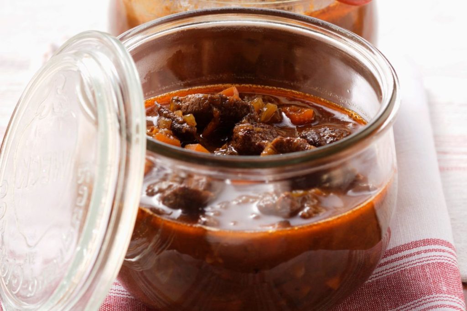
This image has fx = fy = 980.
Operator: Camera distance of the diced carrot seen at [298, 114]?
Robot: 40.6 centimeters.
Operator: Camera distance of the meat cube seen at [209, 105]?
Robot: 39.0 centimeters.
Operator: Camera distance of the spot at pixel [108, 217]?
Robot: 32.1 centimeters.
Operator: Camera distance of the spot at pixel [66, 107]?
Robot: 35.9 centimeters.
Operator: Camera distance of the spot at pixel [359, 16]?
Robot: 47.0 centimeters.
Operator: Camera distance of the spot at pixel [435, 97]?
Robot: 55.0 centimeters.
